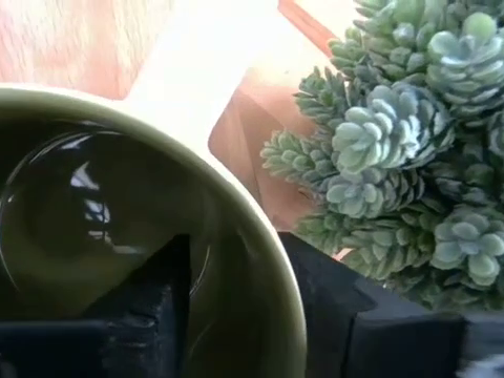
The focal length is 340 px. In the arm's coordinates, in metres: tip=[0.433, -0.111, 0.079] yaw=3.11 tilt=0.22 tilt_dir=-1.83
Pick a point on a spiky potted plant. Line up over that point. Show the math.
Spiky potted plant: pixel (439, 83)
Where the gripper would land: (236, 246)
Gap right in the picture ≈ 0.048 m
Gap up in the picture ≈ 0.048 m
Picture right, in the arm's axes = (cos(yaw), sin(yaw)) = (cos(3.11), sin(3.11)) = (-1.000, 0.032)
Picture up, in the arm's axes = (-sin(yaw), cos(yaw)) = (-0.032, -1.000)
Move = gap right * picture right + gap up * picture up = 0.048 * (-1.000, 0.032) + 0.048 * (-0.032, -1.000) = (-0.050, -0.046) m
Target = tip + move = (0.433, -0.111) + (-0.050, -0.046) = (0.383, -0.157) m
Length of the move = sqrt((-0.050)^2 + (-0.046)^2) = 0.068 m
Lined up before moving (within 0.02 m)? 0.068 >= 0.02, so no
